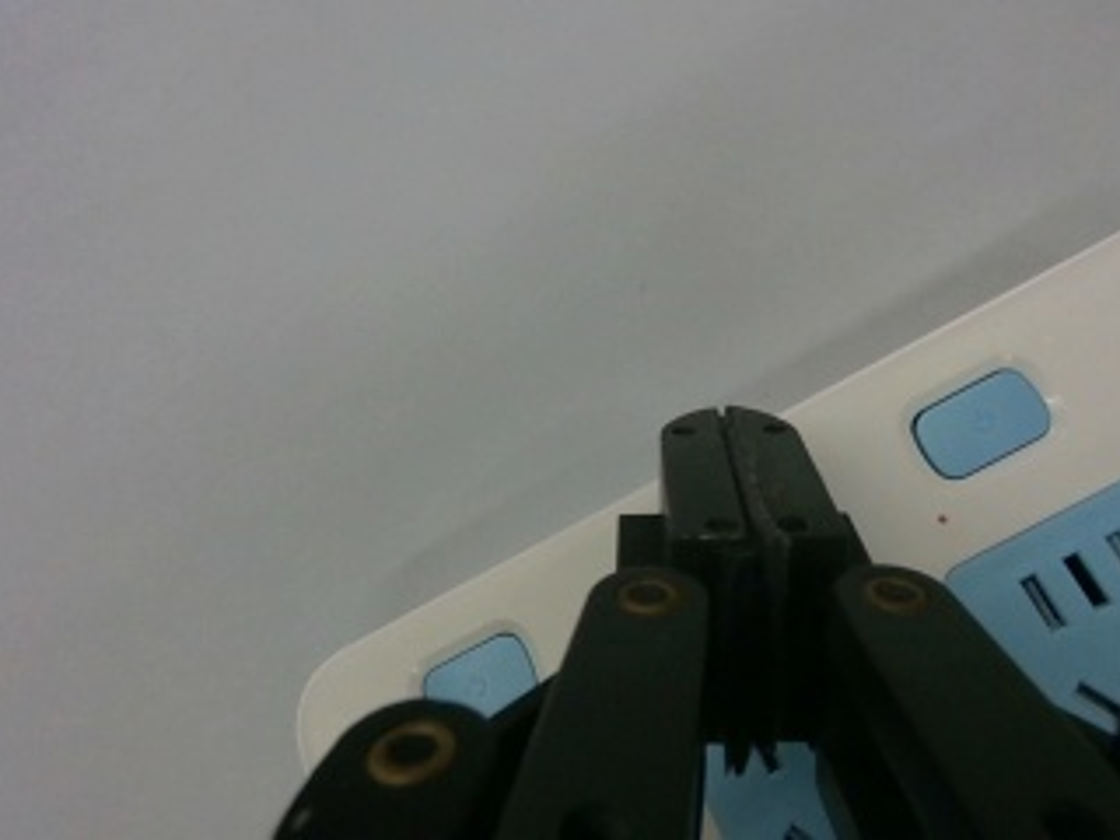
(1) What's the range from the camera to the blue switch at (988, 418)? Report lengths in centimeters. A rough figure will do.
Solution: 11 centimeters
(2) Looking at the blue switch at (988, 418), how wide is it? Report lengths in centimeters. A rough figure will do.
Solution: 1 centimeter
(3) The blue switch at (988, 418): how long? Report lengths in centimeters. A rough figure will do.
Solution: 2 centimeters
